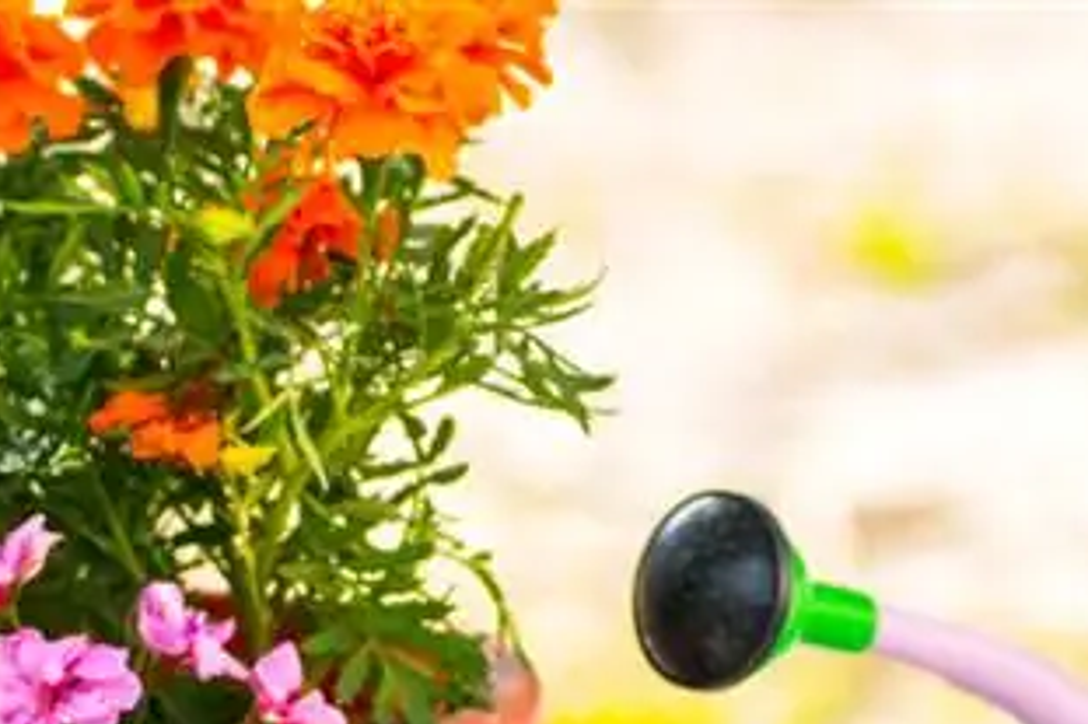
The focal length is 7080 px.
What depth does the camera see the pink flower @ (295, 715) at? 1.69 m.
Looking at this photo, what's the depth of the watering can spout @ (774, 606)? 1.71 m.
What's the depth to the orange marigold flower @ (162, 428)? 1.69 m.
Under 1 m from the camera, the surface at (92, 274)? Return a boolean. False
